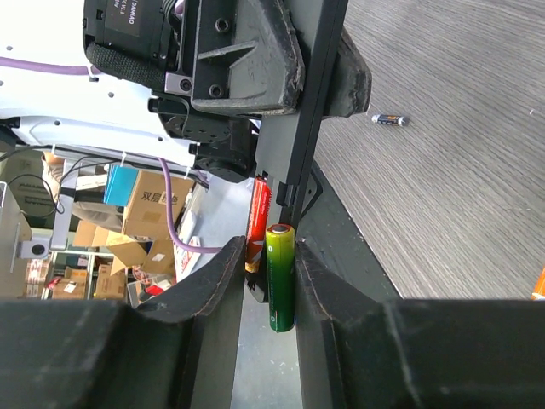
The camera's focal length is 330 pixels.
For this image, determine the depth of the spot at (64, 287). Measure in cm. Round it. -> 321 centimetres
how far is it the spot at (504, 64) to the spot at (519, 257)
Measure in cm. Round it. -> 15 centimetres
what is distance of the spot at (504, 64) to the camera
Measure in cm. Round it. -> 25 centimetres
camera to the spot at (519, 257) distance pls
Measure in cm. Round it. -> 22 centimetres
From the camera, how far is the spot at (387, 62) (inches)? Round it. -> 14 inches
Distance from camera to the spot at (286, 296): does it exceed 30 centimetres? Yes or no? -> no
